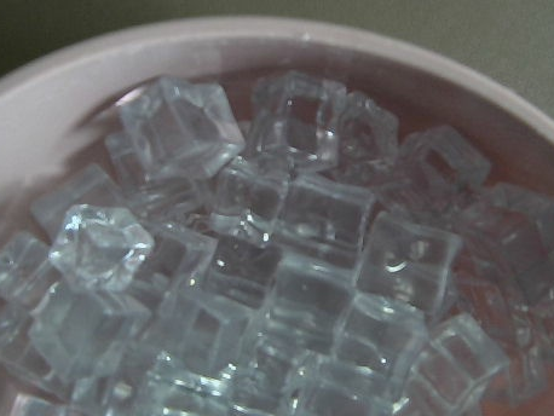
### Estimate depth: pixel (182, 386). A rough figure will do. Don't use digits.
Seven inches

### What's the camera depth reading for pixel (107, 213)? A rough figure will do. Don't use digits.
Six inches

### Guess how far pixel (538, 235) is from the lens. A rough figure will do. Don't use digits.
Six inches

### Please tell me whether pixel (247, 38) or pixel (306, 306) is farther from the camera.
Pixel (306, 306)

